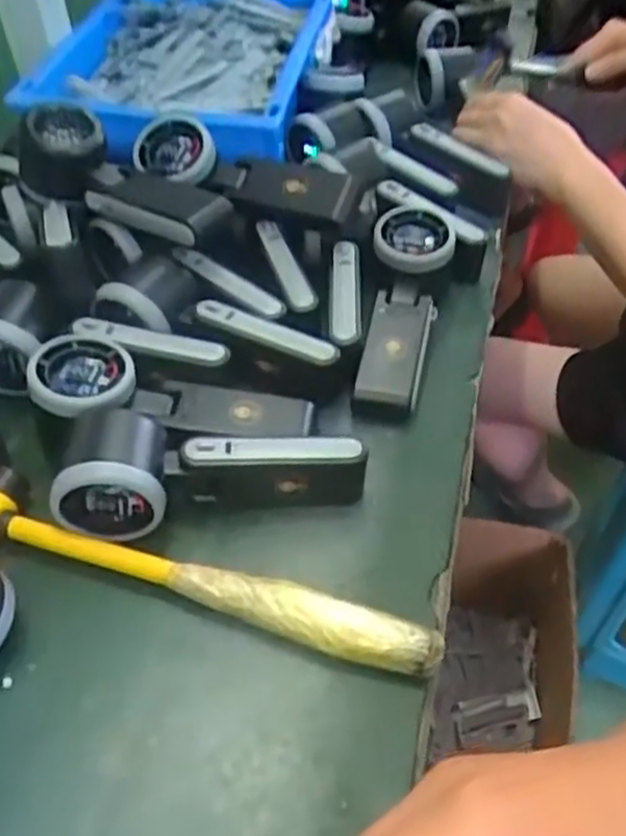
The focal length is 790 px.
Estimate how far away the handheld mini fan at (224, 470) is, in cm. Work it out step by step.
Opposite edges: (61, 462), (358, 498)
Real size ≈ 17.1 cm
Size in the image = √((358 − 61)² + (498 − 462)²) = 299 px
Depth = focal length × real size ÷ size in the image = 790 × 17.1 ÷ 299 = 45.2 cm
